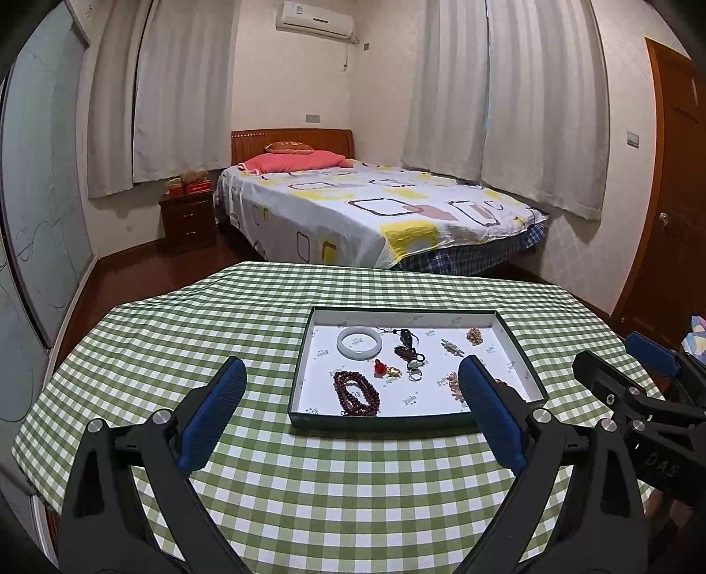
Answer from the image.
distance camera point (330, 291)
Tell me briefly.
Approximately 0.594 m.
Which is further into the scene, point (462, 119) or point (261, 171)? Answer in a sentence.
Point (261, 171) is the farther one.
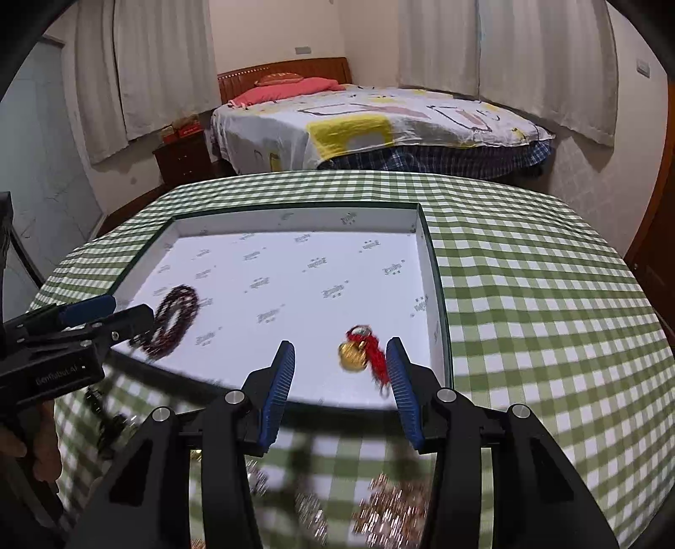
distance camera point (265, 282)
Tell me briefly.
Approximately 0.242 m.
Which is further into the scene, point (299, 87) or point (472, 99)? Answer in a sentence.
Point (299, 87) is the farther one.
